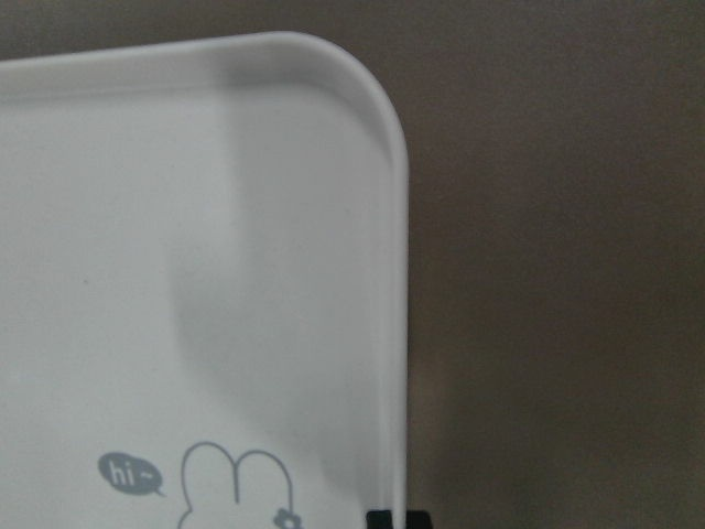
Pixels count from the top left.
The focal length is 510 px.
Prompt: If you measured from the camera, would pixel <514, 52> or pixel <223, 470> be closer? Reply in plain English.
Response: Pixel <514, 52> is closer to the camera.

Prompt: Need the closer of pixel <662, 293> and pixel <538, 492> to the camera. Reply in plain English.
Response: Pixel <662, 293> is closer.

Prompt: Report the depth value at pixel <563, 76>. I need it in inches. Reply in plain English.
Response: Somewhere near 6.4 inches.

Prompt: What's the distance to pixel <605, 324> from the camera position, in inches? Reply in plain English.
Response: I'd estimate 6.8 inches.

Prompt: From the camera, how far is pixel <489, 455>, in inches? Reply in plain English.
Response: I'd estimate 7.6 inches.

Prompt: need distance pixel <489, 455> to pixel <563, 76>
I need it in inches. Reply in plain English.
Response: 5.4 inches

